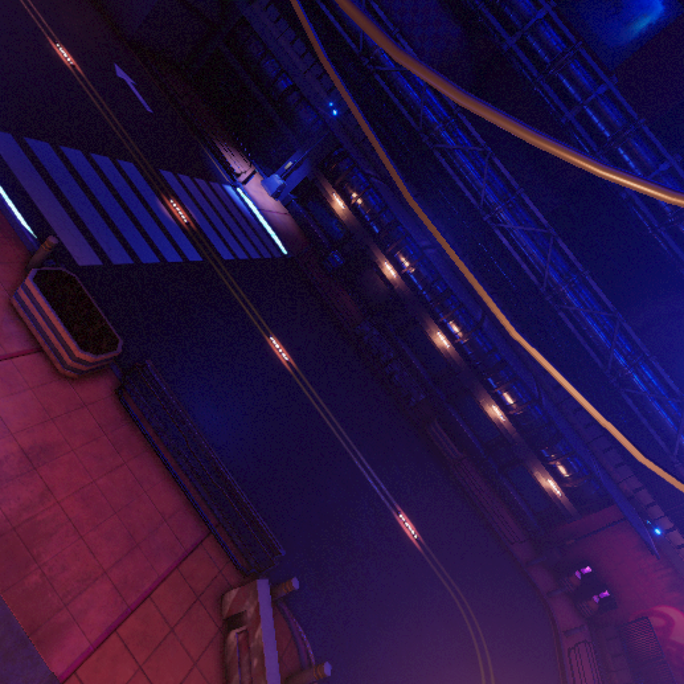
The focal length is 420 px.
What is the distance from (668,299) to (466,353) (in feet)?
49.5

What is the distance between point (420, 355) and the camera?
25.4 m

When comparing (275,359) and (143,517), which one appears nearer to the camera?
(143,517)

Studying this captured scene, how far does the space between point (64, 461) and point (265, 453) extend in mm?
5295

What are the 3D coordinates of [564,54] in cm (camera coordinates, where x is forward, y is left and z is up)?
(2092, -1150, 1485)

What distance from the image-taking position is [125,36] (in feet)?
71.9

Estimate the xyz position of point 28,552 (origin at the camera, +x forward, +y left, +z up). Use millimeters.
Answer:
(6705, 4752, -3176)

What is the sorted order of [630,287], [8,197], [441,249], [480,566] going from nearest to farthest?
[8,197] → [480,566] → [441,249] → [630,287]

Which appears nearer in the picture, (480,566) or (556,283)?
(480,566)

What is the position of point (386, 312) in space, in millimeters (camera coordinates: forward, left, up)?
(25322, -2729, 1794)

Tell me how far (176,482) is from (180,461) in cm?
52

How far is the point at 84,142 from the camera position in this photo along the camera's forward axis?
1408cm

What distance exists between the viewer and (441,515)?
59.8ft

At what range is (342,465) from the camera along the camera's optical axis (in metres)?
14.7

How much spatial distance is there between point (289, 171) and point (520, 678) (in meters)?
25.5

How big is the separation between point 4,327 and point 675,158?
27454 millimetres

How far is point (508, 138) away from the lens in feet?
99.7

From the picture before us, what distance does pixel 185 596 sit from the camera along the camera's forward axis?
8118 millimetres

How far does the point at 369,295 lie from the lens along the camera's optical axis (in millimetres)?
25563

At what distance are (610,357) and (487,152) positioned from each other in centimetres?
1147

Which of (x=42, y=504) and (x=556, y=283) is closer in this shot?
(x=42, y=504)

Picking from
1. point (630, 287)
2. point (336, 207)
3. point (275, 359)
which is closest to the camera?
point (275, 359)

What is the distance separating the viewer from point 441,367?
25.2 m
